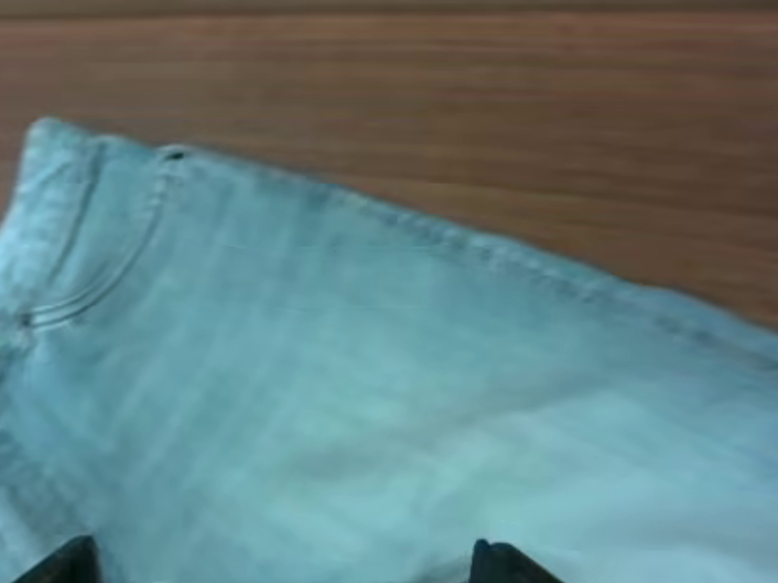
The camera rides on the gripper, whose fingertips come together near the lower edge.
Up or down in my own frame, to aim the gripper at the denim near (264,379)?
down
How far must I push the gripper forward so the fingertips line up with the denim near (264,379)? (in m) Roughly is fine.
0.18 m
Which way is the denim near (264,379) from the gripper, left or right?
left
